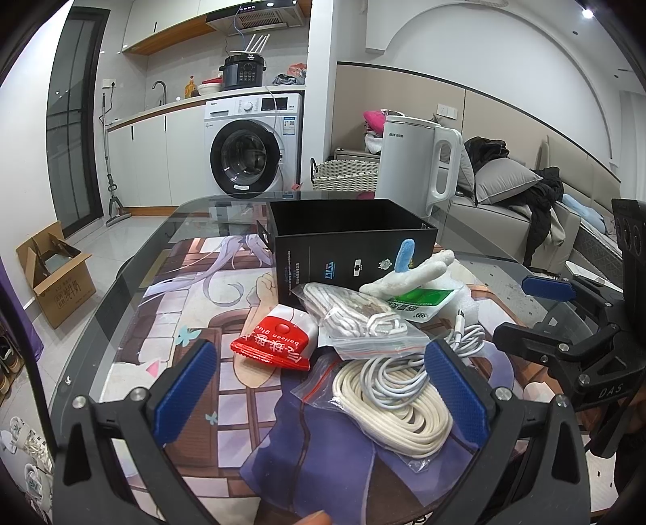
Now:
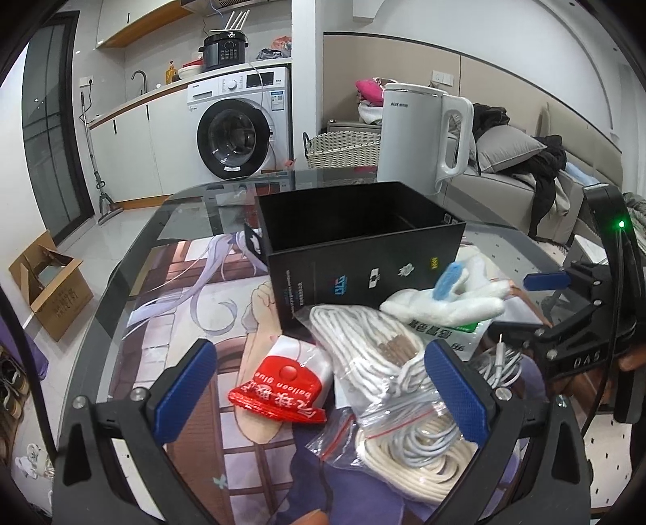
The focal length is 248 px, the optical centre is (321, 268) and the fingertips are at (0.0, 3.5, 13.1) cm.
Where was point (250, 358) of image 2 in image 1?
[251, 324]
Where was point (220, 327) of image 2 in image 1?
[228, 301]
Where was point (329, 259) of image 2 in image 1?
[322, 246]
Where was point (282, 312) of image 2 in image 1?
[281, 290]
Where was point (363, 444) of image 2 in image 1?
[340, 387]
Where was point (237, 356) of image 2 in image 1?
[240, 322]
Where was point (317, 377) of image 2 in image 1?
[306, 333]
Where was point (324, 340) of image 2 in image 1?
[313, 305]
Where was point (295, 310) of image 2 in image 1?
[292, 287]
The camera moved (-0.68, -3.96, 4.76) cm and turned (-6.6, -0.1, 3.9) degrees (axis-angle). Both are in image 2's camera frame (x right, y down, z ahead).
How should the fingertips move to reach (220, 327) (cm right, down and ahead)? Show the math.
Same point in image 1: (228, 301)
Lens distortion: small
Corrected for the turn = (228, 301) rotated by (6.6, 0.1, -3.9) degrees = (231, 278)
Parallax in y = 278 - 327 = -49 px
Pixels from centre = 278 - 268 = 10 px
Depth = (focal length × move down - pixels from centre × move ahead) / parallax = (248 × (-3.96) - 10 × 4.76) / (-49) = (-982.08 - 47.6) / (-49) = -1029.68 / (-49) = 21.0 cm
Right of the camera ≈ -9.3 cm
Down from the camera ≈ 5.4 cm
Offset = (right, down, depth) - fingertips = (-9.3, 5.4, 21.0) - (0.0, 3.5, 13.1) = (-9.3, 1.9, 7.9) cm
Between the fingers? no
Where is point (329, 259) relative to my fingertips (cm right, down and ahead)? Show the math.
Same point in image 1: (322, 246)
Lens distortion: small
Corrected for the turn = (322, 246) rotated by (6.6, 0.1, -3.9) degrees = (320, 217)
Parallax in y = 217 - 259 = -42 px
Pixels from centre = 217 - 268 = -51 px
Depth = (focal length × move down - pixels from centre × move ahead) / parallax = (248 × (-3.96) - (-51) × 4.76) / (-42) = (-982.08 - (-242.76)) / (-42) = -739.32 / (-42) = 17.6 cm
Right of the camera = (x - centre x) × depth / focal length = (329 - 321) × 17.6 / 248 = 0.6 cm
Down from the camera = (y - centre y) × depth / focal length = (259 - 268) × 17.6 / 248 = -0.6 cm
Offset = (right, down, depth) - fingertips = (0.6, -0.6, 17.6) - (0.0, 3.5, 13.1) = (0.6, -4.1, 4.5) cm
Between the fingers? no
